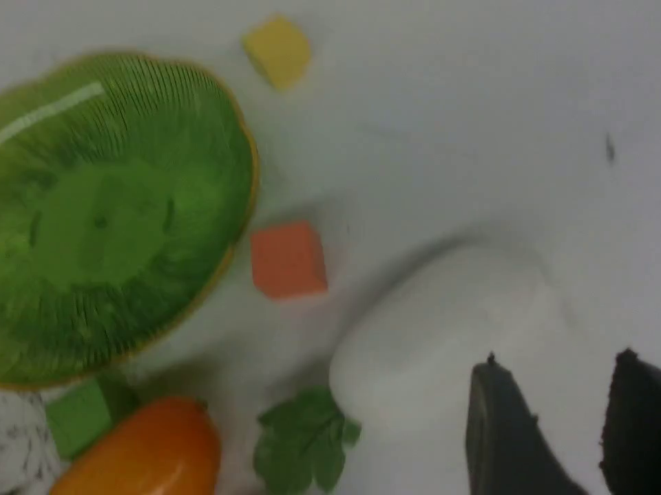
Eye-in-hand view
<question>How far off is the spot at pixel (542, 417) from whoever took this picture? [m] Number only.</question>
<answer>0.319</answer>
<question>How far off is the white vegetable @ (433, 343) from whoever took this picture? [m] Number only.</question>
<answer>0.309</answer>
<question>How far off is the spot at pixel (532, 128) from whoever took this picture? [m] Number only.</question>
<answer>0.396</answer>
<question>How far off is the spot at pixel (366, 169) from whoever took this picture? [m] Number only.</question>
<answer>0.410</answer>
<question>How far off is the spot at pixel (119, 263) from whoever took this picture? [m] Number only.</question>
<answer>0.420</answer>
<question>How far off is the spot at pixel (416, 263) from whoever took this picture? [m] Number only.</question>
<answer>0.371</answer>
